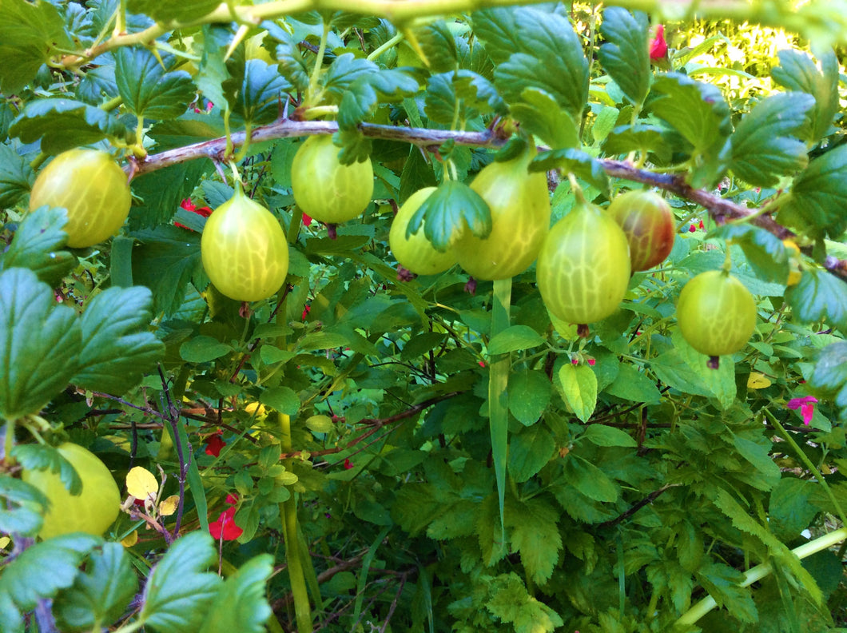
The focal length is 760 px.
Under 30 centimeters from the camera, the serrated leaf at <65, 125>?
=> Yep
Under 9 centimeters from the camera, the spot at <577, 93>?
=> Nope
Under 20 centimeters from the camera, the ripe gooseberry at <507, 220>?
=> Yep
Under 30 centimeters from the camera, the spot at <19, 73>?
=> Yep
Under 9 centimeters from the camera, the spot at <506, 220>?
=> Nope
Under 20 centimeters from the camera, the spot at <586, 299>?
=> Yep
